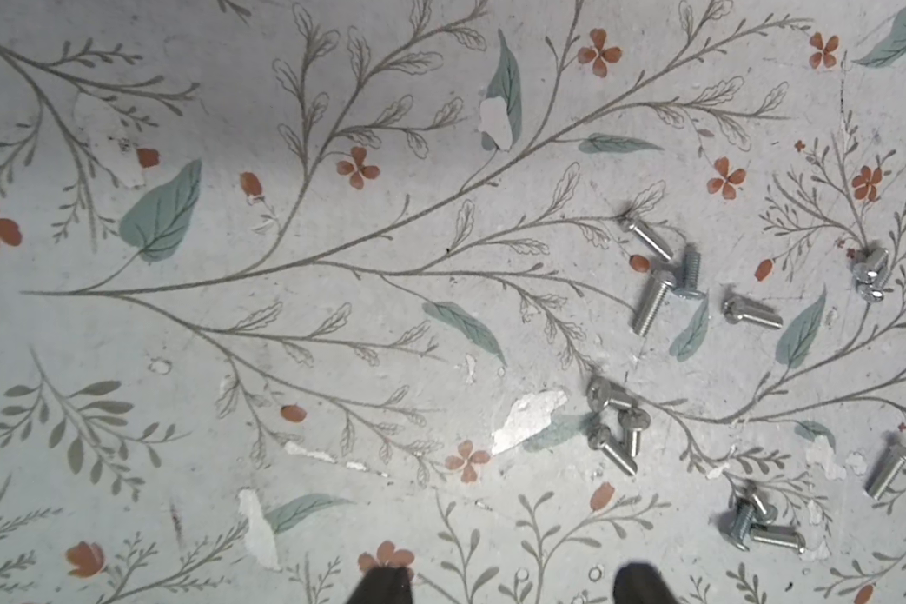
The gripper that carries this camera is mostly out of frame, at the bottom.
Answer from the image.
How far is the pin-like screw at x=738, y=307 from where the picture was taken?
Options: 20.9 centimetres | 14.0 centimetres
20.9 centimetres
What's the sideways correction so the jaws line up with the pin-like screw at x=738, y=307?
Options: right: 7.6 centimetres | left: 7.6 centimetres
right: 7.6 centimetres
